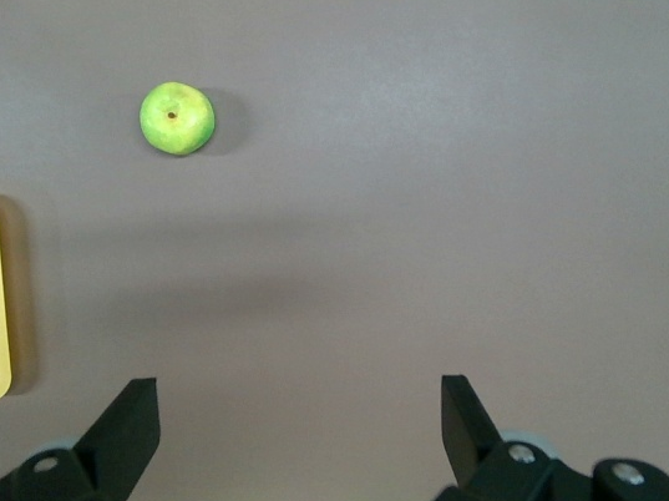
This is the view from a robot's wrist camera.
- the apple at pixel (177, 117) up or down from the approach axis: up
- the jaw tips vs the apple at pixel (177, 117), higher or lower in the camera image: lower
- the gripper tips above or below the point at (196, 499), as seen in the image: above
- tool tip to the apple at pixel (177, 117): 43 cm
